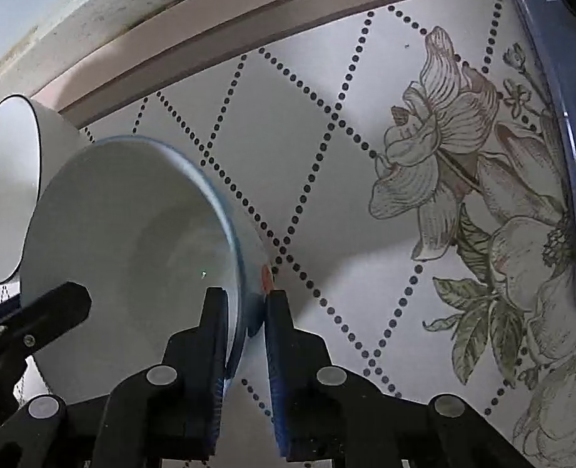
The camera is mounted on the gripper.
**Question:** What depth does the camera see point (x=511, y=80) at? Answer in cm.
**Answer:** 13.4 centimeters

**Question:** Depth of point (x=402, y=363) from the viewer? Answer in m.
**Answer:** 0.152 meters

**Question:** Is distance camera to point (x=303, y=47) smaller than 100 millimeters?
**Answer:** No

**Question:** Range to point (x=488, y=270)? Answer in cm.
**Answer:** 13.9 centimeters

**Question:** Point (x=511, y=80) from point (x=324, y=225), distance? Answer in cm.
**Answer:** 10.5 centimeters

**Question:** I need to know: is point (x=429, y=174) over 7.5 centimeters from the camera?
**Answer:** Yes

